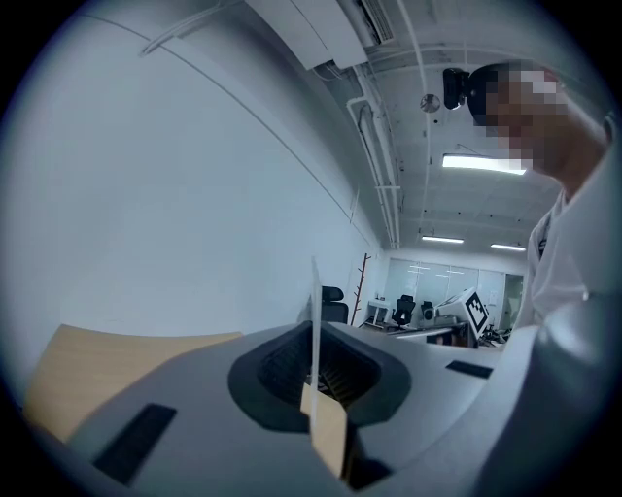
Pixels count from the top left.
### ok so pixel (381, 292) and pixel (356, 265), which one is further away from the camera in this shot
Pixel (381, 292) is deeper.

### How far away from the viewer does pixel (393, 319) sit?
13.2 feet, roughly.

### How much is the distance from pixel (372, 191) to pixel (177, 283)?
My estimate is 11.7 feet.

